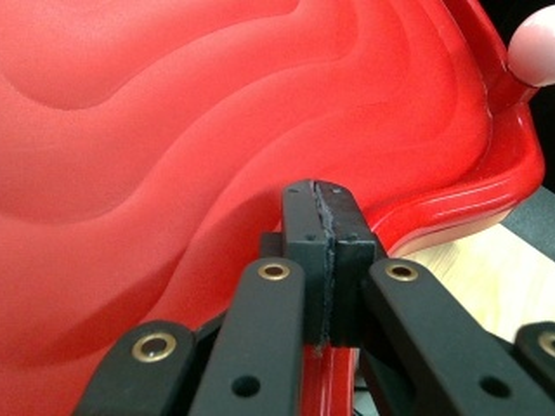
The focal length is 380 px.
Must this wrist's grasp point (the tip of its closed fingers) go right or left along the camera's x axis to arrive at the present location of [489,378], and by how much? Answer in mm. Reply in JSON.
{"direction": "right", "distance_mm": 19}

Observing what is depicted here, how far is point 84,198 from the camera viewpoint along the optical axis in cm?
10.2

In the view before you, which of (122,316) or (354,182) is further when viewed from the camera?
(354,182)

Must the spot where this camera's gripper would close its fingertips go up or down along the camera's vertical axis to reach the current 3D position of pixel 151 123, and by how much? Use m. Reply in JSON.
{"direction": "up", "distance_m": 0.027}

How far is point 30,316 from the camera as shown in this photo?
3.65 inches

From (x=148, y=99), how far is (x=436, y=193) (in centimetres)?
9.9

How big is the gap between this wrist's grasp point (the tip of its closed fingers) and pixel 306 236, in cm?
3.0

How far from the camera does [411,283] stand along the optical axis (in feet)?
0.228

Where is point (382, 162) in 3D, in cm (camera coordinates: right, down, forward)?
(4.0, -1.8, 14.4)

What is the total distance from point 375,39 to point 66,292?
145 mm

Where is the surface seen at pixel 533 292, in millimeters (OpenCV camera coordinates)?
(337, 111, 494)

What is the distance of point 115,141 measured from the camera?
0.348 feet

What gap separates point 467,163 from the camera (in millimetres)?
161

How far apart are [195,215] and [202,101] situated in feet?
0.121

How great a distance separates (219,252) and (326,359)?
4.5 centimetres

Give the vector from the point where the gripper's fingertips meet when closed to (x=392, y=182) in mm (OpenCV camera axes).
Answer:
(34, -11, 30)

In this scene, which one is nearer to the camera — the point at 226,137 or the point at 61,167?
the point at 61,167

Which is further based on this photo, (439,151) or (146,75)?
(439,151)

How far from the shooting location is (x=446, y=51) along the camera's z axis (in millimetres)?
174

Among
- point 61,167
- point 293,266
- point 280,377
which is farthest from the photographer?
point 61,167

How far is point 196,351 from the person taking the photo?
60 mm

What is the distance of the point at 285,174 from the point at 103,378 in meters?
0.085

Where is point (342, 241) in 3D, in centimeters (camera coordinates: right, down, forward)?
(1.4, 0.7, 8.0)

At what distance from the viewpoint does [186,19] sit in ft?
0.395

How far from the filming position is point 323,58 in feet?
0.468

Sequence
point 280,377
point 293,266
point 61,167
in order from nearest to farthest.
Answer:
point 280,377 → point 293,266 → point 61,167

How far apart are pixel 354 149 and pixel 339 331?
77 millimetres
